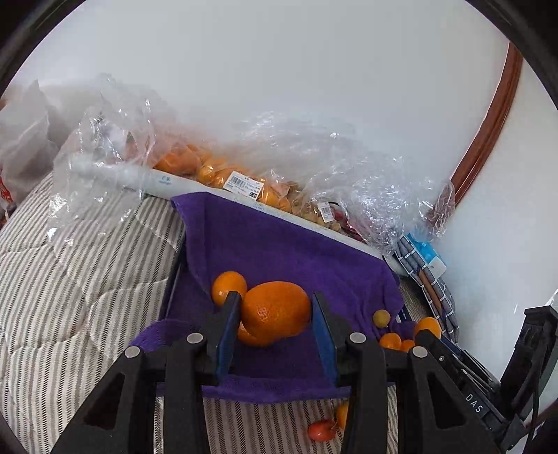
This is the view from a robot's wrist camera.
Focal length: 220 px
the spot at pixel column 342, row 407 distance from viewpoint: 0.159 m
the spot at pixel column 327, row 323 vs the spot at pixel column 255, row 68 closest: the spot at pixel column 327, row 323
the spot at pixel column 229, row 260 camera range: 0.233 m
